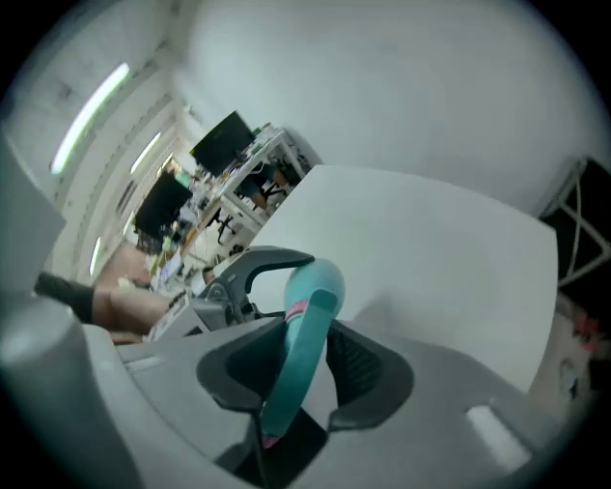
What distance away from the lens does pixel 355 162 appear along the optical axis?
1.26 metres

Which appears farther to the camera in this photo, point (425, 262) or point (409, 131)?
point (409, 131)

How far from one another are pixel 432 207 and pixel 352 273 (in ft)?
0.83

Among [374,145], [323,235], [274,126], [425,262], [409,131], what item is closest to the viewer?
[425,262]

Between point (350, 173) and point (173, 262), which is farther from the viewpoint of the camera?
point (173, 262)

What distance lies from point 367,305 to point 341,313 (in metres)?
0.05

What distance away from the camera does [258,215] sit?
1.57 m

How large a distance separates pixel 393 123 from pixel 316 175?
0.76 metres

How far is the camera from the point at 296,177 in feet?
5.89

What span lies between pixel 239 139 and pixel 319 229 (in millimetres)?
1485

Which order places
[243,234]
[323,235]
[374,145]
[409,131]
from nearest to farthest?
[323,235], [409,131], [374,145], [243,234]

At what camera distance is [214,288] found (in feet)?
0.42

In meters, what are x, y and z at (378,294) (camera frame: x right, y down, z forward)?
(0.140, 0.095, 0.253)

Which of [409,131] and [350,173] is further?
[409,131]

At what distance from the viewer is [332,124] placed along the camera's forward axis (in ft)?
3.35

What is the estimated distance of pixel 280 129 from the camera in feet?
4.54

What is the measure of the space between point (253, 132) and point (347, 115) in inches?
37.50

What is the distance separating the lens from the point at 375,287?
0.26 metres

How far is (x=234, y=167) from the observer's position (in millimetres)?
1350

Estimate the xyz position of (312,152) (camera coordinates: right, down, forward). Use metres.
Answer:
(0.075, -1.054, 1.497)

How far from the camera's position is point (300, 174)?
66.92 inches

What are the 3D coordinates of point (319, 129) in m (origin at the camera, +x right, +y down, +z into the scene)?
(0.132, -1.075, 1.141)

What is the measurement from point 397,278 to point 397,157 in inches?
44.83
